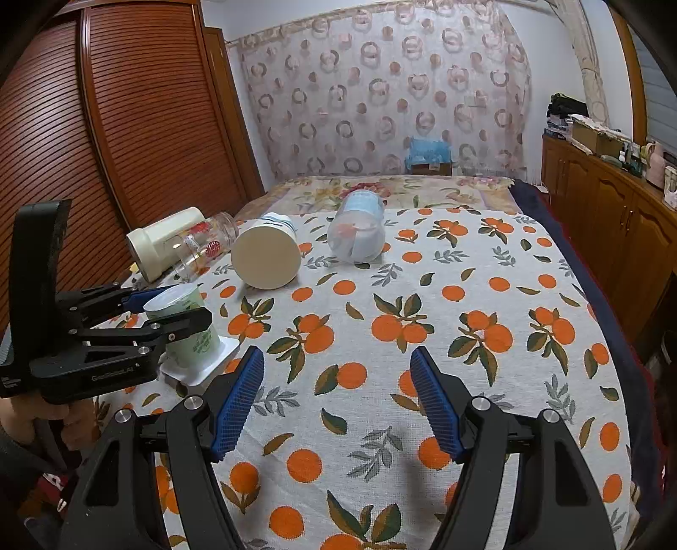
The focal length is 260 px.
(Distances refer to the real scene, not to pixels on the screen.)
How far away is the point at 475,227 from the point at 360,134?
6.365 feet

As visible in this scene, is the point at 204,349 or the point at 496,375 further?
the point at 204,349

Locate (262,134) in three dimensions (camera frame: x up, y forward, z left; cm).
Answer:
(137.7, 203.3, 68.2)

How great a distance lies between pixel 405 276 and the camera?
24.6 cm

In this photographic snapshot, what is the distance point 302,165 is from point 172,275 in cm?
209.3

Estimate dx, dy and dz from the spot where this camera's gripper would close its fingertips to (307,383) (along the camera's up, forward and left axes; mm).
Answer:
(-33, 46, 22)

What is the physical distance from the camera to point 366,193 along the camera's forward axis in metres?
0.29

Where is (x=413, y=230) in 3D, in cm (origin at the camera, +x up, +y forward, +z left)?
(6.8, 31.2, -9.5)

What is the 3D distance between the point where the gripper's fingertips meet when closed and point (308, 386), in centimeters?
6.0

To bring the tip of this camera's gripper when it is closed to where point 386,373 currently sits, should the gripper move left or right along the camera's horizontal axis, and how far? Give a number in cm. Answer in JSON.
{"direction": "right", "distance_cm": 3.3}

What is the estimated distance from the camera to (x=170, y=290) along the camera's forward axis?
180mm

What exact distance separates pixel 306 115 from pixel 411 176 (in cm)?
117.9

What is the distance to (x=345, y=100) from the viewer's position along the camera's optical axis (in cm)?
169.3

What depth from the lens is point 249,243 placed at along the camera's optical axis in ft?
0.80

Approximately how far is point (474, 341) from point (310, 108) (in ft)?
7.36

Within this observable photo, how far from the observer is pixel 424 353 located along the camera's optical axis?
0.357ft

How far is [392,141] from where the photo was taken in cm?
182.4

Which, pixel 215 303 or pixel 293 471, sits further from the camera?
pixel 215 303

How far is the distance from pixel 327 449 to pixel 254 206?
1227 millimetres

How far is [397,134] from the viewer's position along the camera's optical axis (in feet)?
5.83

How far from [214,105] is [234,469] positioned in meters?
1.51

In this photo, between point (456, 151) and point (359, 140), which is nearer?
point (456, 151)

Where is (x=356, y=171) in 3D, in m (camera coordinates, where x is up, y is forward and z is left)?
(0.970, 2.076, -0.162)

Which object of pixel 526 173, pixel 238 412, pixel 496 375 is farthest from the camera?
pixel 526 173

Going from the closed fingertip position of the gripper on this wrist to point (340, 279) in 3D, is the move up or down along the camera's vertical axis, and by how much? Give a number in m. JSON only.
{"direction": "up", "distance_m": 0.043}

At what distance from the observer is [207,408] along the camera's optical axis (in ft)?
0.23

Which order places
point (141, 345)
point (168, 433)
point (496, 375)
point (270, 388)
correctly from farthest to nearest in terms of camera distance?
1. point (270, 388)
2. point (496, 375)
3. point (141, 345)
4. point (168, 433)
